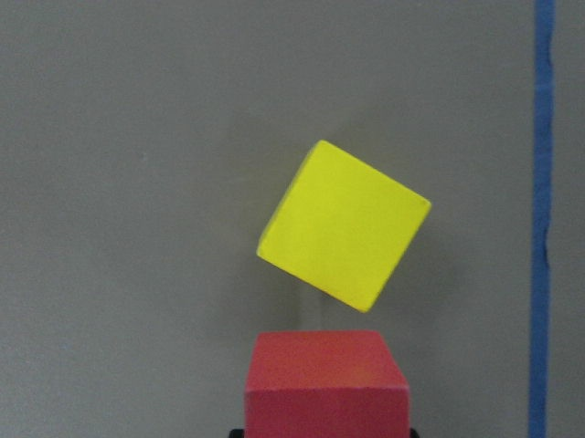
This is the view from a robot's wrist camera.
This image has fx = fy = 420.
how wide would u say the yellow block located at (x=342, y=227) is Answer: Something like 5.0 centimetres.
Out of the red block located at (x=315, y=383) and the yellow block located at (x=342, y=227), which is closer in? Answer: The red block is nearer.
